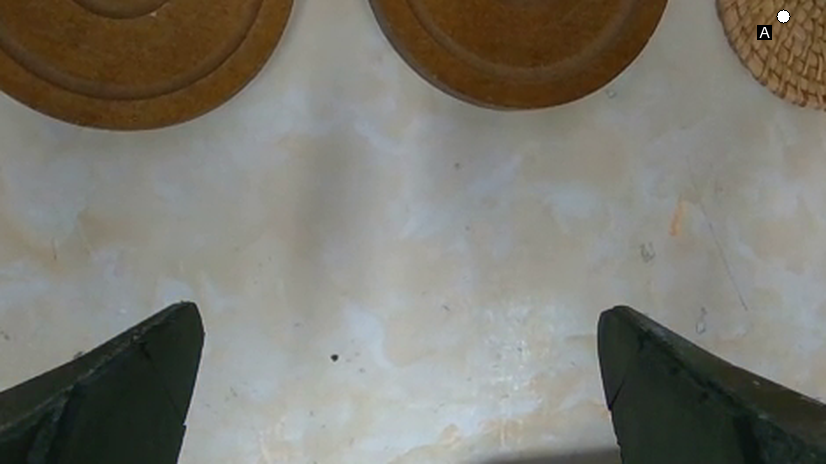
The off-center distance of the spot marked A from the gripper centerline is fourteen centimetres to the right.
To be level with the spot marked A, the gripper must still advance fifteen centimetres.
